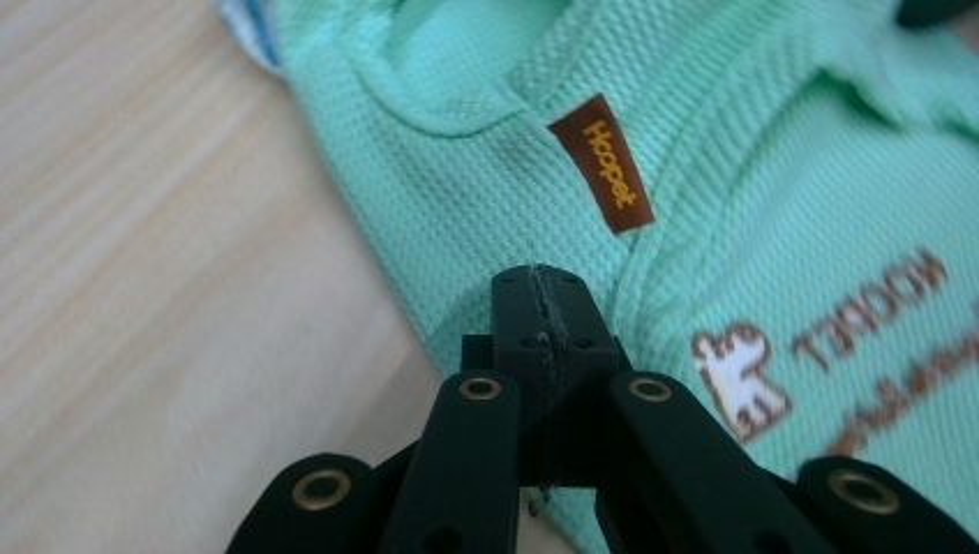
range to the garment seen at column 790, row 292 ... 3.9 in
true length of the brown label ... 1.1 in
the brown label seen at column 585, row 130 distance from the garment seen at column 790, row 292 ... 2.1 in
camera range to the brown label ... 4.2 in
